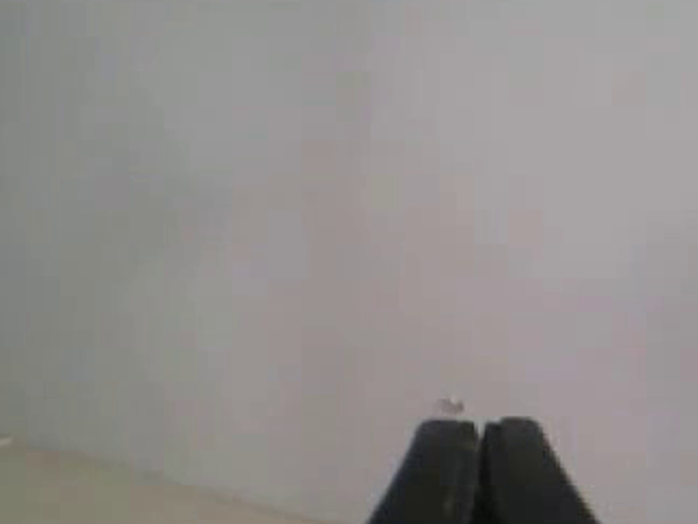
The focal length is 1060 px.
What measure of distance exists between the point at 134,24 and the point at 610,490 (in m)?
0.565

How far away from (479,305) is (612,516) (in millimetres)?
182

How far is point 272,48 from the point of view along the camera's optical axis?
87.5 centimetres

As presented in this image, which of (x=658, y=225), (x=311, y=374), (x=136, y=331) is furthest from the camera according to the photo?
(x=136, y=331)

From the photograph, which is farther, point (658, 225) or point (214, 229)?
point (214, 229)

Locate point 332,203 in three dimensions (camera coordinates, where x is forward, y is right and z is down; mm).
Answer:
(868, -13, -47)

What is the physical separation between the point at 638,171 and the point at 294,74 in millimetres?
302

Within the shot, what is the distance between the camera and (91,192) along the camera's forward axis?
1028mm

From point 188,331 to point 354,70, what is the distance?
299 mm

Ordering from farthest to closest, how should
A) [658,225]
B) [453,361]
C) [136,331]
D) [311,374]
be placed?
[136,331]
[311,374]
[453,361]
[658,225]

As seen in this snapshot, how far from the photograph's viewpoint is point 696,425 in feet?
2.359

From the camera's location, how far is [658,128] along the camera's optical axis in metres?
0.700

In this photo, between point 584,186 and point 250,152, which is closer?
point 584,186

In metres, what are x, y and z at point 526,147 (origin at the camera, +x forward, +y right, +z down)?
(0.760, 0.129, -0.083)

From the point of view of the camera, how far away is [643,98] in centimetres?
70.2

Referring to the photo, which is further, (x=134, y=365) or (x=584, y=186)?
(x=134, y=365)

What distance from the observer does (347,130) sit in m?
0.847

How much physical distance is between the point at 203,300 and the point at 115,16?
26.5 centimetres

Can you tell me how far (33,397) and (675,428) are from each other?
2.181 ft

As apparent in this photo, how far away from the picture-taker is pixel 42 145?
1057mm

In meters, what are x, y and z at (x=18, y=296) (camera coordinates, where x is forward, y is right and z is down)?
(1.112, -0.326, 0.033)

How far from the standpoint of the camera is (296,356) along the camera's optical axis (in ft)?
3.012

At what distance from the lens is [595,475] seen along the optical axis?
77.0cm
